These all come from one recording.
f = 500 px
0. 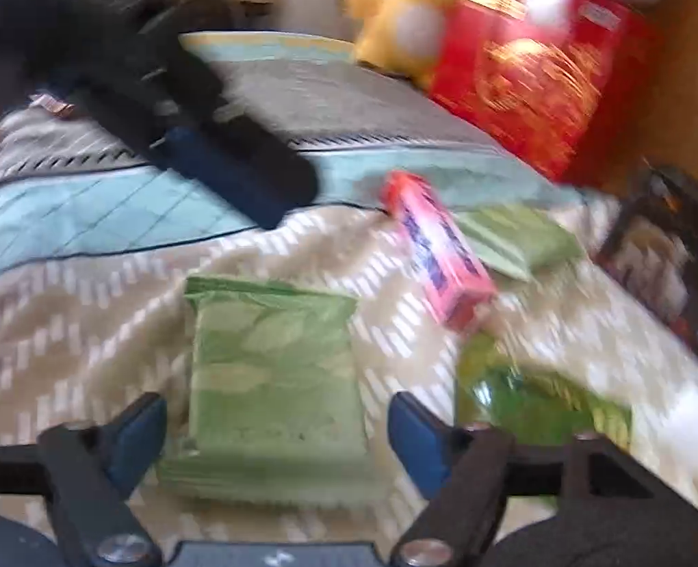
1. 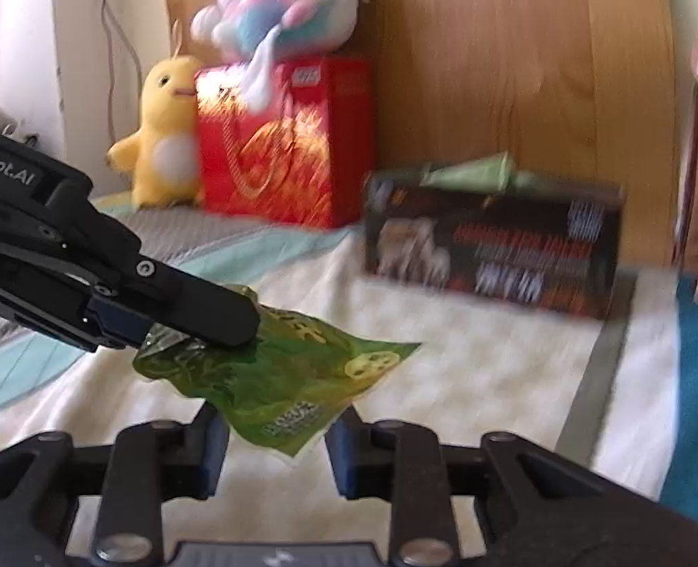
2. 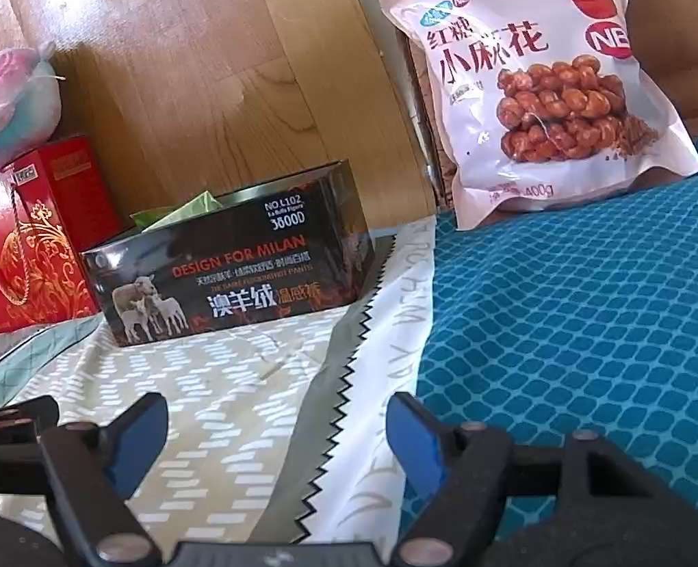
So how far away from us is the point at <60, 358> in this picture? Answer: 384 millimeters
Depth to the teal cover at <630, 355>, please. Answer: 188 millimeters
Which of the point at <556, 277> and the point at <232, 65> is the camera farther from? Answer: the point at <232, 65>
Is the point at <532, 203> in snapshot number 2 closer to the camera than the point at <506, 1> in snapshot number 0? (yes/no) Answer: yes
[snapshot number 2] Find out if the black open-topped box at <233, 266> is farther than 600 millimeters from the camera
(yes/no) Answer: no
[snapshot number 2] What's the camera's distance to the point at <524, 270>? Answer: 286 millimeters
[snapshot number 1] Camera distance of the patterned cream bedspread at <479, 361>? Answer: 286 millimeters
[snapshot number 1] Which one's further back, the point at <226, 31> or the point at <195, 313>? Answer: the point at <226, 31>
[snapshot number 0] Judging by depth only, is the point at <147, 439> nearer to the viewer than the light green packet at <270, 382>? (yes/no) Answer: yes
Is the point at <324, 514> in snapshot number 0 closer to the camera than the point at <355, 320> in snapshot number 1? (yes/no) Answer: yes
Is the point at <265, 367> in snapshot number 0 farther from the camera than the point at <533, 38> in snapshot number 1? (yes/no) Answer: no
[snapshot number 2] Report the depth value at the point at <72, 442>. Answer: 79 millimeters
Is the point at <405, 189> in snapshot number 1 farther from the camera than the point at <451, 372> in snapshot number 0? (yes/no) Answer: yes
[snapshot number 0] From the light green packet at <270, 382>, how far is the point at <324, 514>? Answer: 45 millimeters
